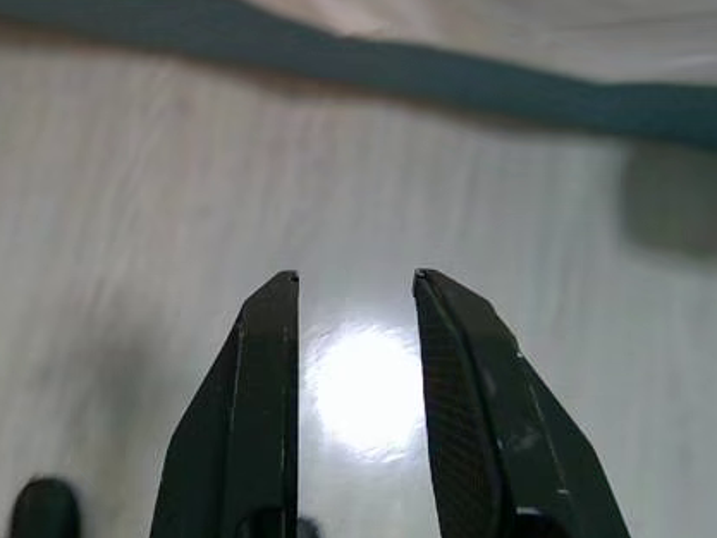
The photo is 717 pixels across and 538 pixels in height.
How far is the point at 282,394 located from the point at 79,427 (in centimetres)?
67.8

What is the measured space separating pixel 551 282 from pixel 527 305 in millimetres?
37

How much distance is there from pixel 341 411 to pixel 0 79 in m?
0.523

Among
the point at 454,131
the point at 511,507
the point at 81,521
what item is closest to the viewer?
the point at 511,507

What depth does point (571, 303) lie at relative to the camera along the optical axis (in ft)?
2.503

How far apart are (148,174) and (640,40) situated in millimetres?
487

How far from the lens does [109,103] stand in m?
0.737

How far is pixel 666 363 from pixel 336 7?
0.508 meters

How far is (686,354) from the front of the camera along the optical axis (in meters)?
0.775

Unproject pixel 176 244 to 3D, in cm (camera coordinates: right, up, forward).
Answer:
(-19.3, 2.6, 72.2)

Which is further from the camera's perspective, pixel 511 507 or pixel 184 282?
pixel 184 282

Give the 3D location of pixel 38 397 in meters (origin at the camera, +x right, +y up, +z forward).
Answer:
(-0.322, -0.130, 0.684)

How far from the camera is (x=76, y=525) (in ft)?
2.213

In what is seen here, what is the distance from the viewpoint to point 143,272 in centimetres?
71.4

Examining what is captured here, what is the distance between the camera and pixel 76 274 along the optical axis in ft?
2.318

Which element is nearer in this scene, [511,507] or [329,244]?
[511,507]

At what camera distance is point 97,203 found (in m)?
0.720

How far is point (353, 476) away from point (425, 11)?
17.56 inches

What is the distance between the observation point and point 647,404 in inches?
29.77

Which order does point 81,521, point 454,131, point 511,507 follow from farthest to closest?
point 454,131 → point 81,521 → point 511,507

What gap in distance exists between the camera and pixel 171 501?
0.232 ft

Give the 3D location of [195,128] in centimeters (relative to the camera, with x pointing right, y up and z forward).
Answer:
(-18.0, 15.5, 74.3)
